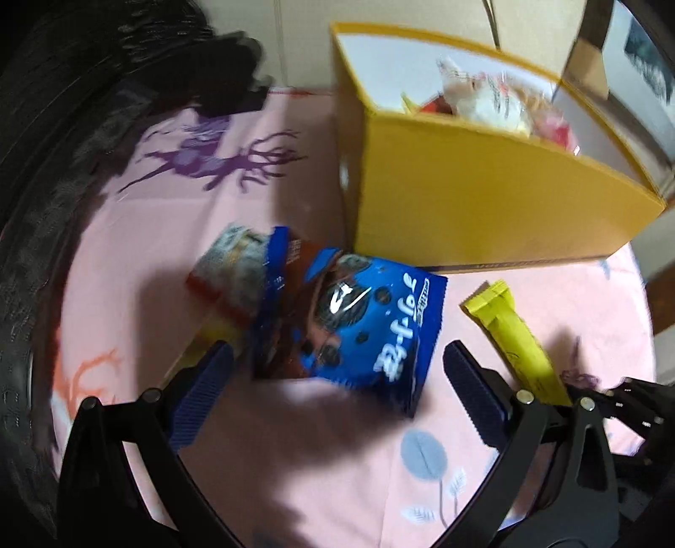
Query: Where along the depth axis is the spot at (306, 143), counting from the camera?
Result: About 0.245 meters
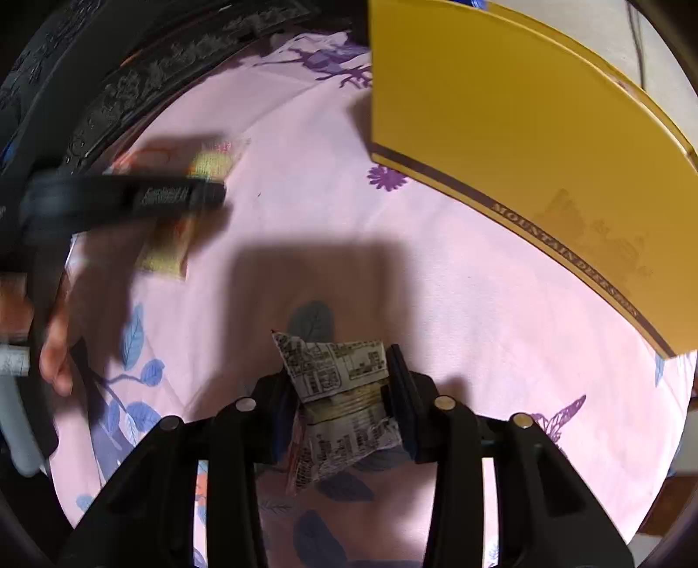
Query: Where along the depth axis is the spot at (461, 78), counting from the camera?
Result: About 0.100 meters
